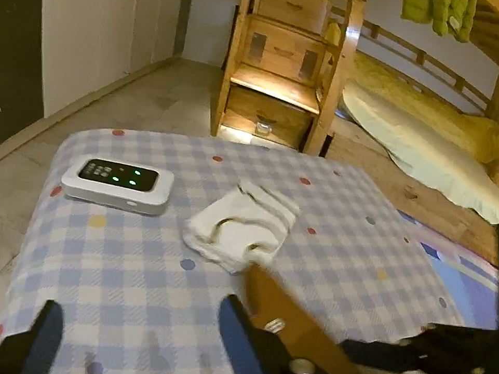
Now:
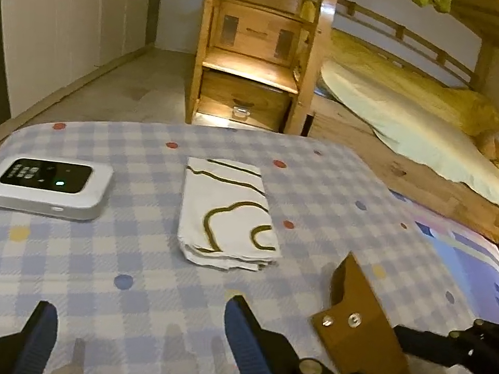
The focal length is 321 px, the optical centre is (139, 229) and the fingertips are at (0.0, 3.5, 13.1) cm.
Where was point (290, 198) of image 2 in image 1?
[312, 209]
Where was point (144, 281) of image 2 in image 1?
[204, 266]
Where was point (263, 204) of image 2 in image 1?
[291, 214]
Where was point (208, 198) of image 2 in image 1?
[247, 205]
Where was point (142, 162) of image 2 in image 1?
[193, 171]
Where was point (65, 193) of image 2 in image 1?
[138, 191]
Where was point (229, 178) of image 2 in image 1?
[264, 191]
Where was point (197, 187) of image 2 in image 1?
[238, 196]
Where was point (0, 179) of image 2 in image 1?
[79, 175]
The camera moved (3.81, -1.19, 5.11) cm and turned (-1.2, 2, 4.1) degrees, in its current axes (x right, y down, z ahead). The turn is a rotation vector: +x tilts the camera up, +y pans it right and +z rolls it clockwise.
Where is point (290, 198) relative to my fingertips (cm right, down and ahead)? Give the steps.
Match in image 1: (312, 209)
Lens distortion: too large to triangulate
Estimated depth ≈ 26.3 cm
Right of the camera ≈ 13.4 cm
Down from the camera ≈ -2.8 cm
Offset = (right, down, depth) - fingertips = (13.4, -2.8, 26.3) - (0.0, 3.5, 13.1) = (13.4, -6.3, 13.2) cm
If I closed now, would that point be between the fingertips? no
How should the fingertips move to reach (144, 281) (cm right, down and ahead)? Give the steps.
Match in image 1: (204, 266)
Lens distortion: small
Without the rotation = (204, 266) rotated by (1.2, -2, -4.1) degrees = (195, 255)
Shift in x = 195 - 144 = 51 px
Pixels from centre = 195 - 139 = 56 px
Depth = (focal length · move right - pixels from centre · move ahead) / shift = (321 · 3.81 - 56 · 5.11) / 51 = (1223.01 - 286.16) / 51 = 936.85 / 51 = 18.4 cm
Right of the camera = (x - centre x) · depth / focal length = (144 - 139) · 18.4 / 321 = 0.3 cm
Down from the camera = (y - centre y) · depth / focal length = (281 - 229) · 18.4 / 321 = 3.0 cm
Offset = (right, down, depth) - fingertips = (0.3, 3.0, 18.4) - (0.0, 3.5, 13.1) = (0.3, -0.5, 5.3) cm
If I closed now, would that point be between the fingertips? no
